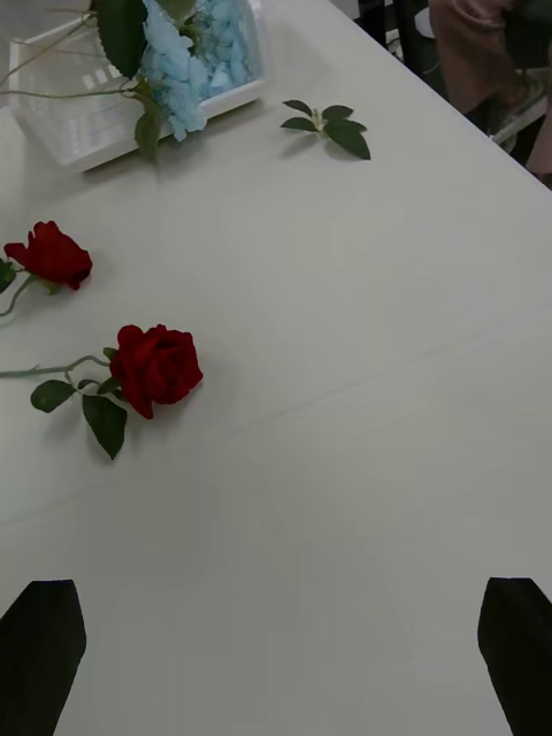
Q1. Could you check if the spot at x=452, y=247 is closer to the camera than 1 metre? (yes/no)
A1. Yes.

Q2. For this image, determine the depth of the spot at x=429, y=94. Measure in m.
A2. 0.608 metres.

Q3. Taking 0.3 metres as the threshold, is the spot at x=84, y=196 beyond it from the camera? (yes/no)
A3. Yes.

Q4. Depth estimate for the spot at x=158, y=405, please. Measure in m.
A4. 0.446 metres.

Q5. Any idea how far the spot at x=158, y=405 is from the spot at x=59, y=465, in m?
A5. 0.111 metres.

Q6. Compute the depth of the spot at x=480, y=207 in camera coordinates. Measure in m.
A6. 0.484 metres.

